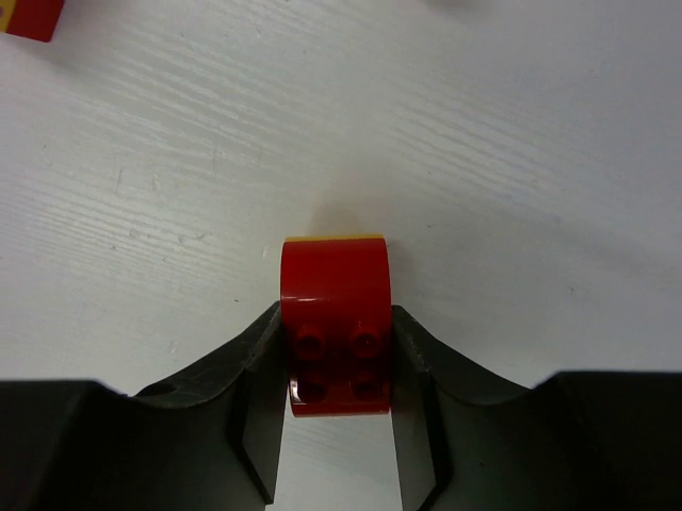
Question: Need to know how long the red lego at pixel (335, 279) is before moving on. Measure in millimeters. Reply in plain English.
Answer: My estimate is 56 millimetres.

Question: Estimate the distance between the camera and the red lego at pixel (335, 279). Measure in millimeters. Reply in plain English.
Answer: Estimated at 125 millimetres.

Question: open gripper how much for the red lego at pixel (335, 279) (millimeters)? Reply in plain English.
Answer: My estimate is 31 millimetres.

